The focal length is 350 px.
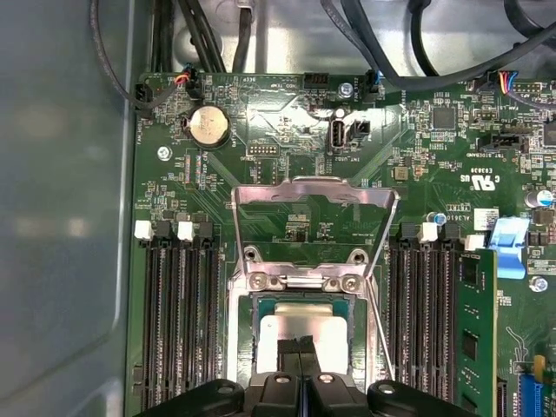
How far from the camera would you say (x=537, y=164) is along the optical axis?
178 mm

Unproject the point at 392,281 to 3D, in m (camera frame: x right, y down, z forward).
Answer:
(0.059, 0.035, 0.174)

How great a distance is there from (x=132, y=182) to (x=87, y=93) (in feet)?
0.172

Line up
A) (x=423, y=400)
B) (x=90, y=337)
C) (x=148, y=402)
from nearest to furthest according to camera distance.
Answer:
(x=423, y=400)
(x=90, y=337)
(x=148, y=402)

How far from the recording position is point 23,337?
0.108 m

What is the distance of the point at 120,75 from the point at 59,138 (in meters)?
0.061

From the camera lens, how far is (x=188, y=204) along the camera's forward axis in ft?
0.589

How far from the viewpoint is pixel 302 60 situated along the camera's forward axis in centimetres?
19.6

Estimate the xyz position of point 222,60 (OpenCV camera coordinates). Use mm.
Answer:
(-30, -87, 196)

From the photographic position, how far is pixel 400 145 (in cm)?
17.9

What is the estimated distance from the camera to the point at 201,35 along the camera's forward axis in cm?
19.4

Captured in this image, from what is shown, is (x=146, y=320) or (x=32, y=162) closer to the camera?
(x=32, y=162)

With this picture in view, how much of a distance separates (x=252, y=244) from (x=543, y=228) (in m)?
0.151

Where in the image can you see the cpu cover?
[314, 194]

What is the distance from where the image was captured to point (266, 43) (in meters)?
0.198

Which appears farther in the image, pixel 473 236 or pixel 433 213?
pixel 433 213

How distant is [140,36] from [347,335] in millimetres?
193

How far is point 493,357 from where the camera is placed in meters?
0.142
